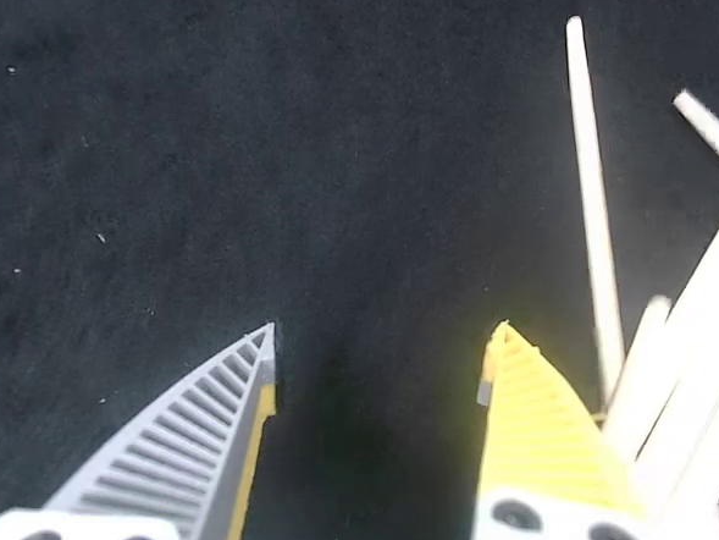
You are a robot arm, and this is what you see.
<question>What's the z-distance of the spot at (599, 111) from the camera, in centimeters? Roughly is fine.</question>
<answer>Its depth is about 18 centimeters.</answer>
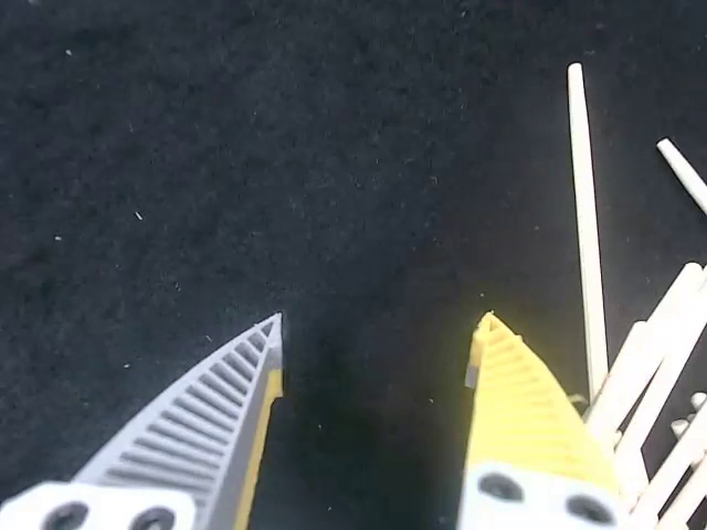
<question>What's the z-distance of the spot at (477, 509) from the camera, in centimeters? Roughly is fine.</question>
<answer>Its depth is about 7 centimeters.</answer>
